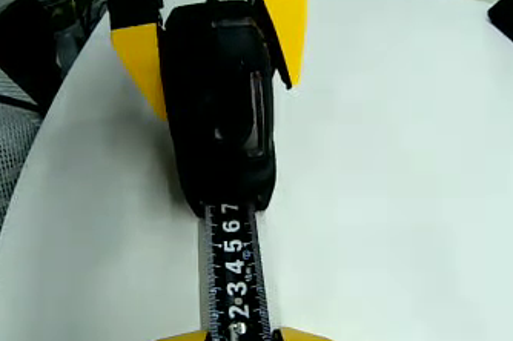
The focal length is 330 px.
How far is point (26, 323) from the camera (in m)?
0.120
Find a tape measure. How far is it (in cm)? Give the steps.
Location: (234, 271)
Edges: (208, 288), (263, 282)
Span in the image = sqrt((263 - 208)**2 + (288 - 282)**2) = 55 px
Actual span ~ 2.2 cm
Depth = focal length * actual span / span in the image = 330 * 2.2 / 55 = 13.2 cm
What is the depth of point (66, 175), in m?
0.175
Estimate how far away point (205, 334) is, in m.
0.096
